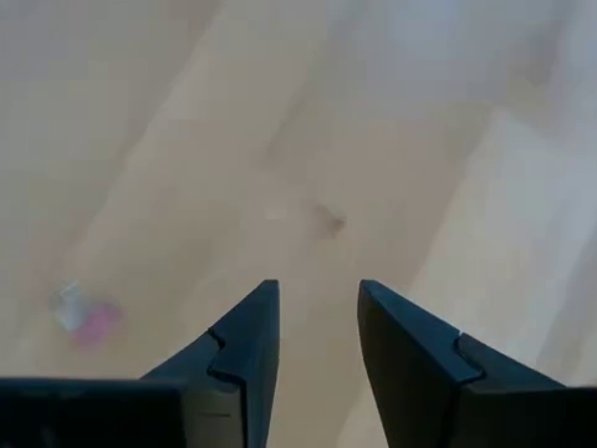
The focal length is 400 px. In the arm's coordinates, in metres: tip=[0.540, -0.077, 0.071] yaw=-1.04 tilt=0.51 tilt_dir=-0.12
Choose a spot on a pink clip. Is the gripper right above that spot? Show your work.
Pink clip: at (88, 319)
Where the gripper would land: (242, 280)
Error right in the image ≈ -0.061 m
Error up in the image ≈ -0.014 m
Image right, in the arm's axes = (cos(yaw), sin(yaw)) = (cos(-1.04), sin(-1.04)) = (0.506, -0.862)
Image up, in the arm's axes = (-sin(yaw), cos(yaw)) = (0.862, 0.506)
Move = error right * image right + error up * image up = -0.061 * (0.506, -0.862) + (-0.014) * (0.862, 0.506) = (-0.043, 0.045) m
New position = tip + move = (0.540, -0.077) + (-0.043, 0.045) = (0.497, -0.032) m
Length of the move = sqrt((-0.043)^2 + 0.045^2) = 0.062 m
Lined up (within 0.02 m)? 0.062 >= 0.02, so no
